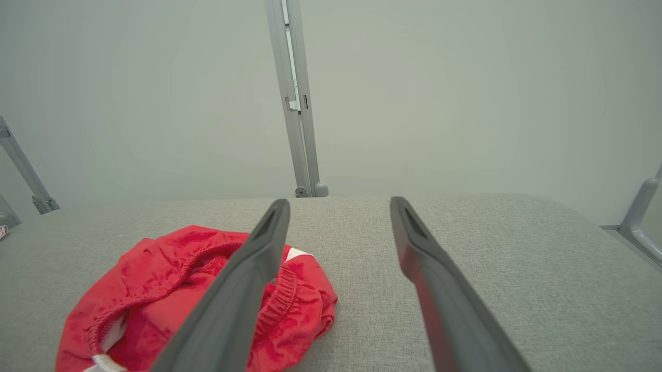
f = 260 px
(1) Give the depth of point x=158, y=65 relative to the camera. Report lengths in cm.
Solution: about 66.1 cm
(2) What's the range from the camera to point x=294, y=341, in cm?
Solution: about 18.0 cm
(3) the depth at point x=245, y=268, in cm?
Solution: about 7.7 cm
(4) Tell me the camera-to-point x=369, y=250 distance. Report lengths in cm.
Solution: about 31.8 cm
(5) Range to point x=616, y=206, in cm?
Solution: about 71.2 cm
